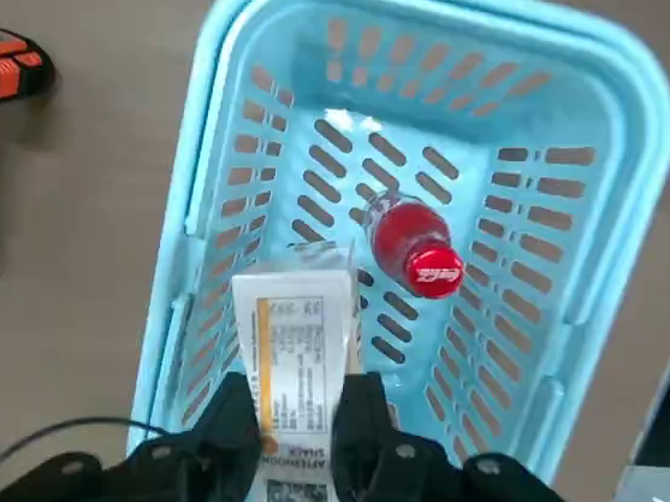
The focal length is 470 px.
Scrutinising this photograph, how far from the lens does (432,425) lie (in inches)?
14.91

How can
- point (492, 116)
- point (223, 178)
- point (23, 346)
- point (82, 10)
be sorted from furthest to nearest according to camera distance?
point (23, 346) → point (82, 10) → point (492, 116) → point (223, 178)

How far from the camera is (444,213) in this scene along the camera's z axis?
1.327 ft

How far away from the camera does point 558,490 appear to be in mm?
464

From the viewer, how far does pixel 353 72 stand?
32.1cm

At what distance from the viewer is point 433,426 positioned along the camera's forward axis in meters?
0.376

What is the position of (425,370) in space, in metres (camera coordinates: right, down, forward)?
(0.082, 0.109, 0.425)

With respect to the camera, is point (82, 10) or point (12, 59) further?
point (82, 10)

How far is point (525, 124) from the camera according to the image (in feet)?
1.046

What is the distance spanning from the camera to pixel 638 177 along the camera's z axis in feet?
0.735

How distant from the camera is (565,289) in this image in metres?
0.256

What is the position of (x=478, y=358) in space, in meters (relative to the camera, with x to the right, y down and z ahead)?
(0.104, 0.078, 0.339)

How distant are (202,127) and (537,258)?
0.211 meters

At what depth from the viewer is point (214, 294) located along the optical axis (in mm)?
285

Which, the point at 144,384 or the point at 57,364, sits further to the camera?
the point at 57,364

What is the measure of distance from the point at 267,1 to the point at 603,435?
0.479 m

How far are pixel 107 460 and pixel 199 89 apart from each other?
16.12 inches

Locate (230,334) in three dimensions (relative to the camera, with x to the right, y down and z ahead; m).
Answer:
(-0.077, 0.061, 0.344)

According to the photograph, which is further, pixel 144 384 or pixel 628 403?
pixel 628 403

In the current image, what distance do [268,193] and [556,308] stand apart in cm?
21.8

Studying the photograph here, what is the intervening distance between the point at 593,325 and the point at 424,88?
185 mm

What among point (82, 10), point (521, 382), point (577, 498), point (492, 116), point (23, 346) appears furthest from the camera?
point (577, 498)

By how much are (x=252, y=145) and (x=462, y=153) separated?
0.648ft
